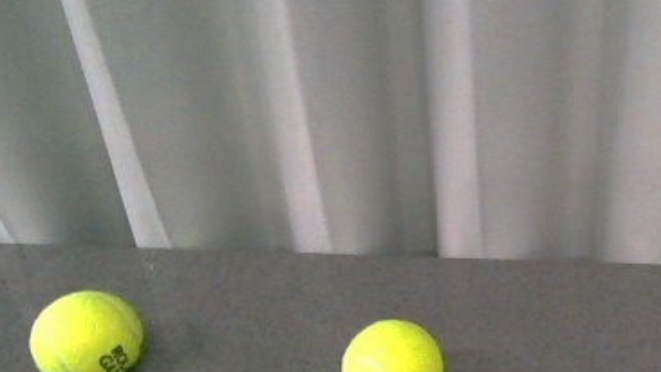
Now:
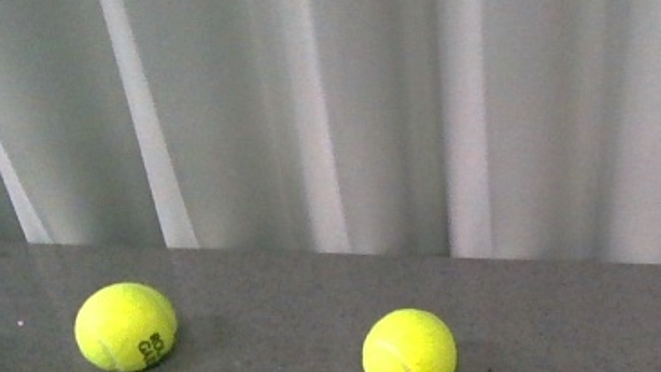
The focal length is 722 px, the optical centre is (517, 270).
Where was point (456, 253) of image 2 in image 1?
[443, 253]
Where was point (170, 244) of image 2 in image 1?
[140, 244]
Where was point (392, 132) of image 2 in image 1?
[375, 125]
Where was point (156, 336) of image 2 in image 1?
[118, 350]
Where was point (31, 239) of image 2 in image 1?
out of view
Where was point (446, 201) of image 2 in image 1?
[434, 198]
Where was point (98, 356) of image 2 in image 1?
out of view
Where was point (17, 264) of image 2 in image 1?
out of view
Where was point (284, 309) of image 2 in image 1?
[260, 315]
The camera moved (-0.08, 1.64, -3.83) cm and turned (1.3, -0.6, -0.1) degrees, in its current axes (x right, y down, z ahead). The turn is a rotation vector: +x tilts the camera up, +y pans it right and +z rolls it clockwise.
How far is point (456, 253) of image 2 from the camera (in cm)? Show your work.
Match in image 1: (443, 253)
Lens distortion: small
Without the rotation = (443, 253) rotated by (-1.3, 0.6, 0.1) degrees = (451, 269)
Disparity in y = 269 - 253 = 16 px
Pixels from centre = 269 - 270 = -1 px
Depth = (focal length * move down - pixels from centre * move ahead) / disparity = (722 * 1.64 - (-1) * (-3.83)) / 16 = (1184.08 - 3.83) / 16 = 1180.25 / 16 = 73.8 cm
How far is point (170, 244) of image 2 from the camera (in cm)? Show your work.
Match in image 1: (140, 244)
Lens distortion: small
Without the rotation = (140, 244) rotated by (-1.3, 0.6, 0.1) degrees = (150, 260)
Disparity in x = 150 - 170 = -20 px
Pixels from centre = 150 - 517 = -367 px
Depth = (focal length * move right - pixels from centre * move ahead) / disparity = (722 * (-0.08) - (-367) * (-3.83)) / (-20) = (-57.76 - 1405.61) / (-20) = -1463.37 / (-20) = 73.2 cm
